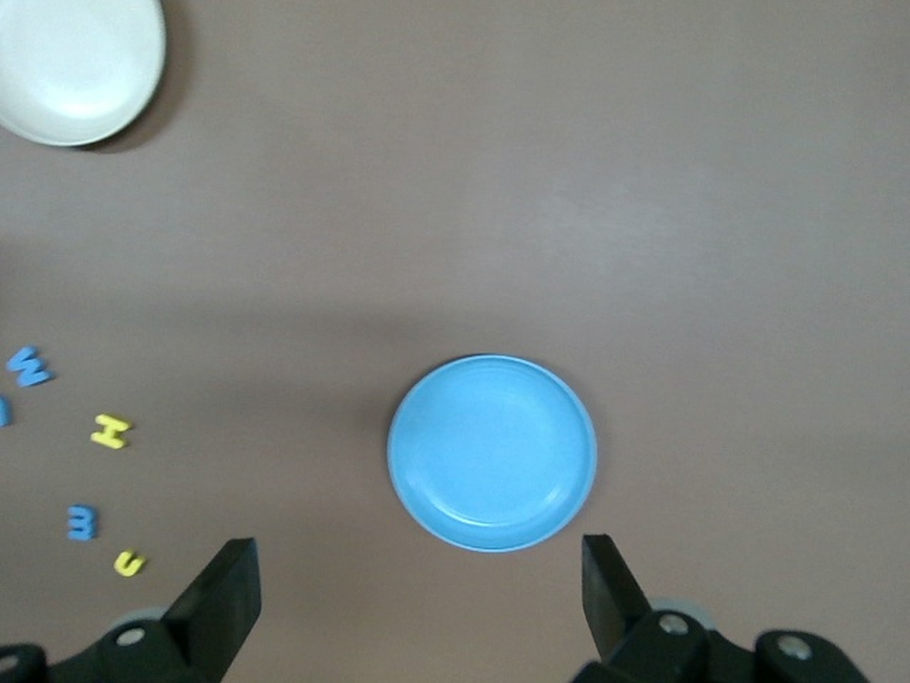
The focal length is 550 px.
What forward distance along the approach axis separates the fingertips from the blue plate at pixel (491, 437)? Use mm.
376 millimeters.

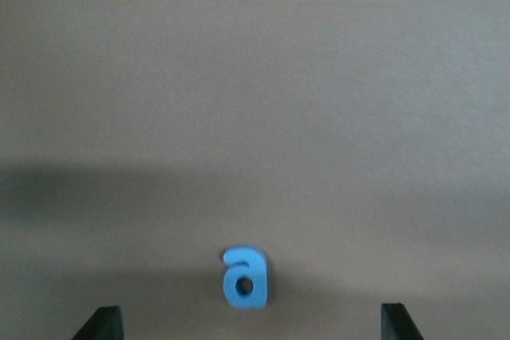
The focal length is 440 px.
What forward distance along the approach axis separates the fingertips from the small blue letter at pixel (248, 276)? Use mm.
77 millimeters.

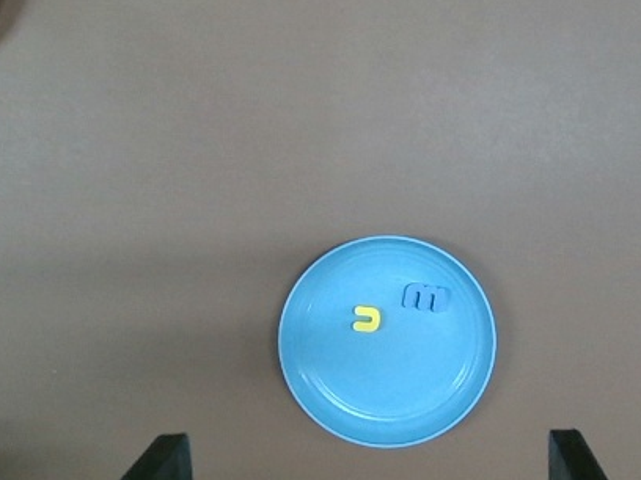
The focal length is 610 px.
What forward distance along the approach axis separates the fingertips from the blue plate at pixel (385, 327)? Use mm.
400 millimeters.

